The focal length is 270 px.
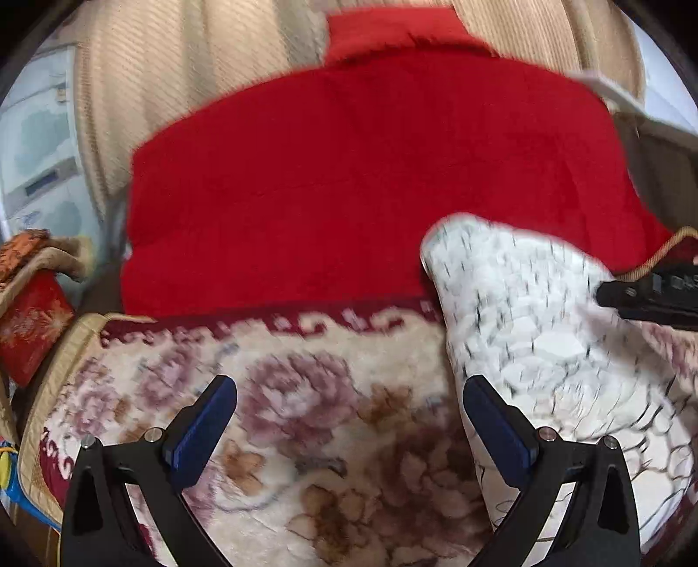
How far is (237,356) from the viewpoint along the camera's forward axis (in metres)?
0.31

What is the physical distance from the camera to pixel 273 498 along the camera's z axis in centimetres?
17.0

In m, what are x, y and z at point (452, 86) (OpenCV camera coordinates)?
(0.203, -0.416, 0.368)

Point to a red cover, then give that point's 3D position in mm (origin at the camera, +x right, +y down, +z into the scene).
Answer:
(371, 183), at (39, -194, 418)

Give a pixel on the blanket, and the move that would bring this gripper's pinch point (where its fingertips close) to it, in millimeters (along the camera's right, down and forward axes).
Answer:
(305, 414), offset (-42, 77, 111)

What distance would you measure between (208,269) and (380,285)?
0.33m

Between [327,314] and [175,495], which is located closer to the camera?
[175,495]

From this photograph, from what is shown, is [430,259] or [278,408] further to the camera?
[430,259]

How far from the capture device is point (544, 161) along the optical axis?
345 mm

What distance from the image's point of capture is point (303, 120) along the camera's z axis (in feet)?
1.42

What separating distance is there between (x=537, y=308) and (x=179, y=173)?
71.1cm

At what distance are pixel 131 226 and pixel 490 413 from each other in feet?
2.74

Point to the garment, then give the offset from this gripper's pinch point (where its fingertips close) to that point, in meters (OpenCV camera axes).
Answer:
[523,314], offset (0.132, -0.023, 0.040)

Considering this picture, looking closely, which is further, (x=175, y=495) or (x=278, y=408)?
(x=278, y=408)

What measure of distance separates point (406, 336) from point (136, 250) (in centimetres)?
69.3

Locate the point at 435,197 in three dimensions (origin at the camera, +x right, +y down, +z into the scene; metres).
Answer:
(0.142, -0.167, 0.399)

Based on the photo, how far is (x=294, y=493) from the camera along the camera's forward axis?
17.4 cm

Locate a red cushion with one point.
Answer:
(392, 31)

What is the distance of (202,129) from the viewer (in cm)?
47.9

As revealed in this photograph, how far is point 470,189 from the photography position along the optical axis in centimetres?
38.5

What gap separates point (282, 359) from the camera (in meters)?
0.30
